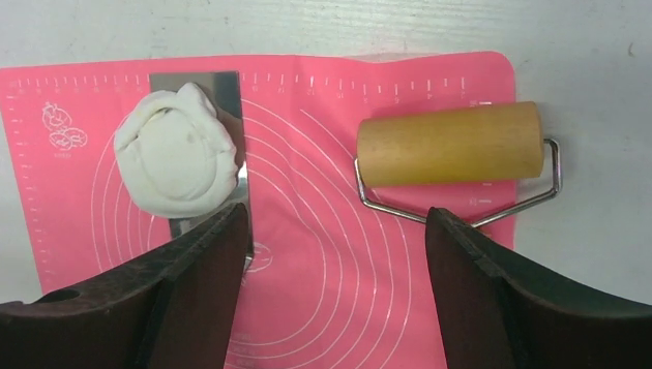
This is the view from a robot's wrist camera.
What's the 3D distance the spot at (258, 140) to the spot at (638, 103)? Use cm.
~22.3 cm.
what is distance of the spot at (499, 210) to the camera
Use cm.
~24.8 cm.
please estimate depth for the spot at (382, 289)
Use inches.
~12.0 in.
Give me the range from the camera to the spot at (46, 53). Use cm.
~34.3 cm.
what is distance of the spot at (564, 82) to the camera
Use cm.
~23.3 cm.
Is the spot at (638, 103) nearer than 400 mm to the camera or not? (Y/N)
Y.
